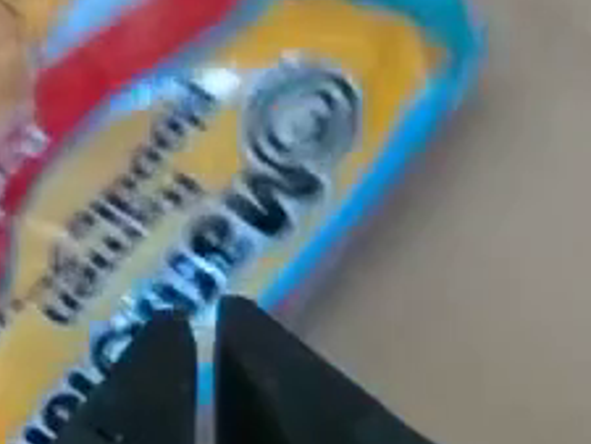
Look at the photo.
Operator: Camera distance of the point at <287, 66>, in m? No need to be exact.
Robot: 0.14 meters
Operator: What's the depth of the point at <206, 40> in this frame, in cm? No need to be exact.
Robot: 14 centimeters
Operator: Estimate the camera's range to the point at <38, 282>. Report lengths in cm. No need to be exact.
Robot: 14 centimeters
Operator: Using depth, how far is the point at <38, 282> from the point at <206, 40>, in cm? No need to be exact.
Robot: 5 centimeters
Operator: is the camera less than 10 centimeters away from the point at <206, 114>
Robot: no
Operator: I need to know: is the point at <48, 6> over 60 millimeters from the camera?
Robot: yes
